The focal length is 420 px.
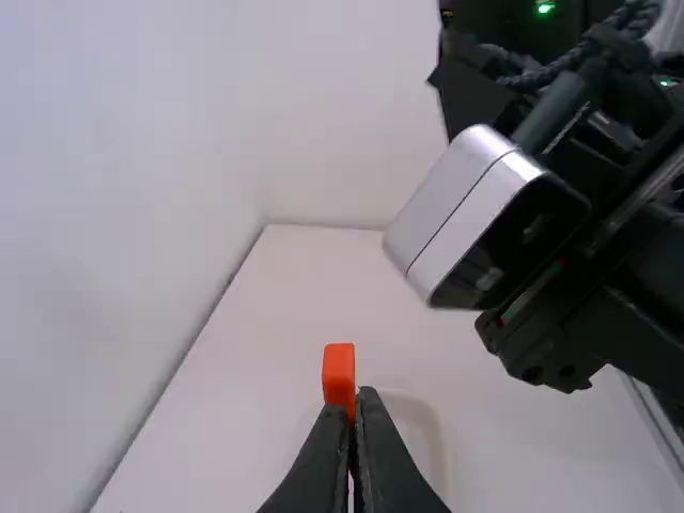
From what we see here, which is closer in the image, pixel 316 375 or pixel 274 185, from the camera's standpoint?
pixel 316 375

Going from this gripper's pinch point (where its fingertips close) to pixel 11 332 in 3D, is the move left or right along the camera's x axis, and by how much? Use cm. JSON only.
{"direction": "left", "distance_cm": 31.0}

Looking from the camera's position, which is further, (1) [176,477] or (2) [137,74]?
(2) [137,74]

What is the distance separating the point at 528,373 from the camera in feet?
0.485

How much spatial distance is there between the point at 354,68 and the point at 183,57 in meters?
0.330

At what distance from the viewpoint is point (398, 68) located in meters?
0.811

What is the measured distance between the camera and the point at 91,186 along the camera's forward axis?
1.521ft

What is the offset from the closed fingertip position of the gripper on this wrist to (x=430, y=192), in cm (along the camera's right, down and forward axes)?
(1.9, -5.1, 0.8)

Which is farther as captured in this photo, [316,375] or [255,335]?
[255,335]

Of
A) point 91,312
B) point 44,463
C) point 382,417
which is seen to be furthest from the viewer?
point 91,312

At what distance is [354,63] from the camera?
2.677 feet

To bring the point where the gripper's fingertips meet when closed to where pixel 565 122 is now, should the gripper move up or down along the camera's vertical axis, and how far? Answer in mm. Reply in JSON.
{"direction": "up", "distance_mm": 67}

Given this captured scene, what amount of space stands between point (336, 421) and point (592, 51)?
10.0 centimetres

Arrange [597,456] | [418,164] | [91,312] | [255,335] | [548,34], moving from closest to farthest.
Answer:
[548,34] → [91,312] → [597,456] → [255,335] → [418,164]

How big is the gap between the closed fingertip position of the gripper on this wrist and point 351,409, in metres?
0.021

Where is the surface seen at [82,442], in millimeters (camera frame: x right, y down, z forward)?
(-304, 206, 467)

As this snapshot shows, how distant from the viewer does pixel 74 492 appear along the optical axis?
0.458 meters

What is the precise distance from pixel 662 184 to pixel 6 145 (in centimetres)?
47.3

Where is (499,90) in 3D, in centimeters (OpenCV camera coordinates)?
(3.7, -4.2, 10.2)

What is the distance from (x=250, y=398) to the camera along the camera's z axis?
59.1cm

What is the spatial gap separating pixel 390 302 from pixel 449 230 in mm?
684

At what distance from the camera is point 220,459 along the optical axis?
0.512m

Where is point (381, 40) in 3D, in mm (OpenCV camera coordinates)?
(56, -419, 788)

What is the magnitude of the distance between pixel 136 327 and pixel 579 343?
0.563 m

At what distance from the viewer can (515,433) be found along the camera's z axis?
0.541m

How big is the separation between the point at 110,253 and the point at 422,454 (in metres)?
0.452

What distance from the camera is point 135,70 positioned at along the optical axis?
0.526 m
